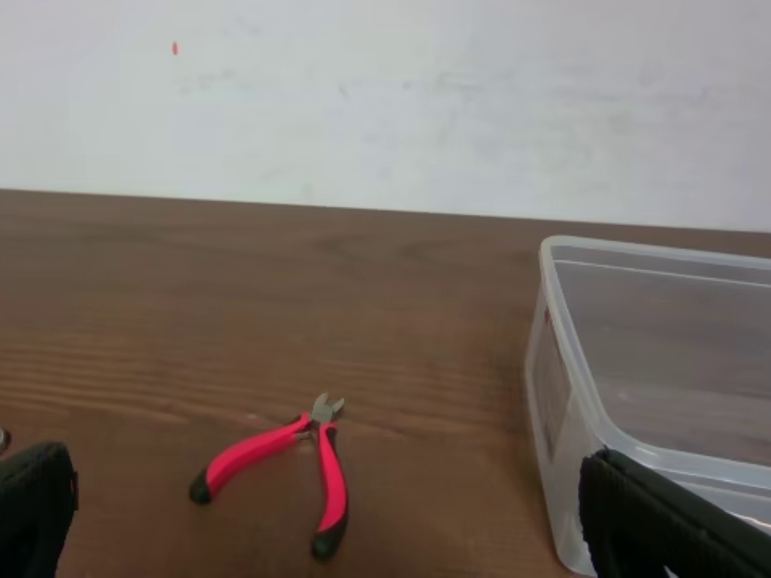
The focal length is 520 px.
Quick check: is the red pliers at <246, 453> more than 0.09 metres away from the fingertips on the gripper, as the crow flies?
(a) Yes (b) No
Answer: a
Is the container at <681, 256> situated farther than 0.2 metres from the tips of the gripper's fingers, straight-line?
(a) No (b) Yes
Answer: b
